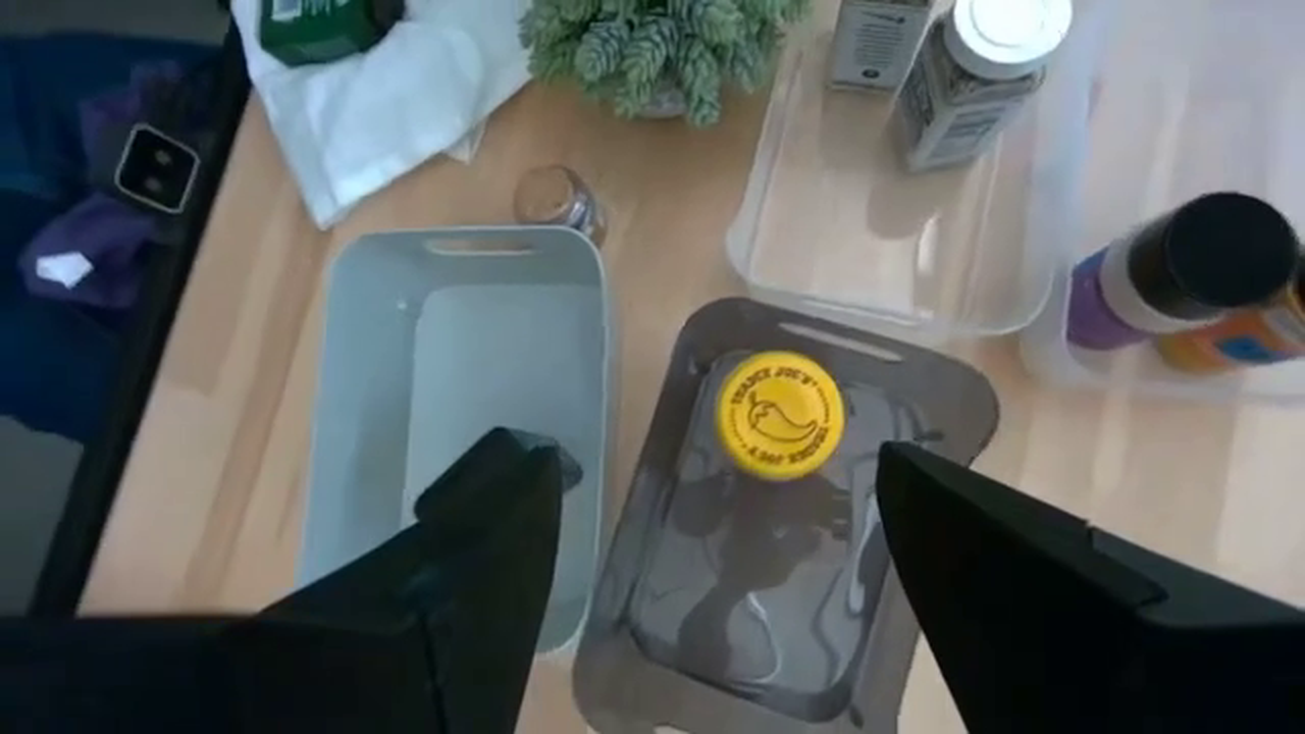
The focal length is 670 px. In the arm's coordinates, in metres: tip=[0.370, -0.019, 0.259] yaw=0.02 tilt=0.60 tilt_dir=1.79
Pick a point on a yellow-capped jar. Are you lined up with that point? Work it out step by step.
Yellow-capped jar: pixel (781, 416)
Where the gripper would land if lowered straight down: (732, 507)
Error right in the image ≈ 0.022 m
Error up in the image ≈ 0.032 m
Image right, in the arm's axes = (cos(yaw), sin(yaw)) = (cos(0.02), sin(0.02)) = (1.000, 0.020)
Image up, in the arm's axes = (-sin(yaw), cos(yaw)) = (-0.020, 1.000)
Move = error right · image right + error up · image up = 0.022 · (1.000, 0.020) + 0.032 · (-0.020, 1.000) = (0.021, 0.032) m
New position = tip + move = (0.370, -0.019) + (0.021, 0.032) = (0.391, 0.013) m
Length of the move = √(0.021² + 0.032²) = 0.038 m
Lined up (within 0.02 m)? 0.038 ≥ 0.02, so no
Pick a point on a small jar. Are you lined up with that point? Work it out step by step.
Small jar: pixel (555, 200)
Where the gripper would land if lowered straight down: (732, 507)
Error right in the image ≈ -0.084 m
Error up in the image ≈ 0.153 m
Image right, in the arm's axes = (cos(yaw), sin(yaw)) = (cos(0.02), sin(0.02)) = (1.000, 0.020)
Image up, in the arm's axes = (-sin(yaw), cos(yaw)) = (-0.020, 1.000)
Move = error right · image right + error up · image up = -0.084 · (1.000, 0.020) + 0.153 · (-0.020, 1.000) = (-0.087, 0.151) m
New position = tip + move = (0.370, -0.019) + (-0.087, 0.151) = (0.283, 0.132) m
Length of the move = √((-0.087)² + 0.151²) = 0.174 m
Lined up (within 0.02 m)? 0.174 ≥ 0.02, so no
